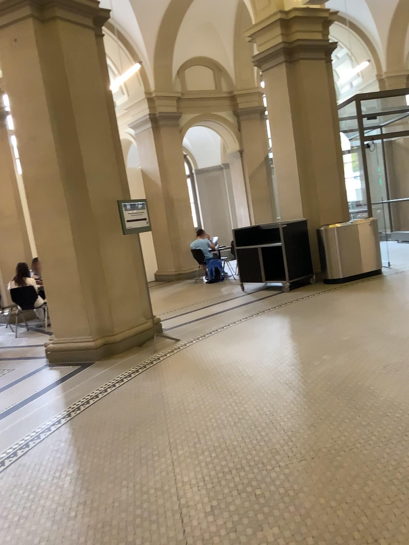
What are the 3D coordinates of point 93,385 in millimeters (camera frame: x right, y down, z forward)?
(-1075, 1103, 4387)

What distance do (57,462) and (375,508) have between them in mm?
2011

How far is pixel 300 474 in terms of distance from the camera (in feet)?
8.06

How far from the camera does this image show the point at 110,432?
132 inches

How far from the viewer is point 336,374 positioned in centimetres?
375

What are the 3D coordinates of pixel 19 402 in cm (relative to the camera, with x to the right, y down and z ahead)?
(-173, 122, 423)

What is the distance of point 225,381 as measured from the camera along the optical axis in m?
4.04

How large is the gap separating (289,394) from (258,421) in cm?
49

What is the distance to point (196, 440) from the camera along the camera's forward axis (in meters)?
3.02

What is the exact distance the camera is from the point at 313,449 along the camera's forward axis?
2686mm

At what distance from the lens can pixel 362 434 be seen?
2764 millimetres

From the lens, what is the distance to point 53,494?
8.76 feet

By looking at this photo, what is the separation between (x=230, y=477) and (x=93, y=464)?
3.10ft

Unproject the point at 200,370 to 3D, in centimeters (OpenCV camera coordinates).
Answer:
(-5, 97, 443)

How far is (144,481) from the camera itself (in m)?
2.64
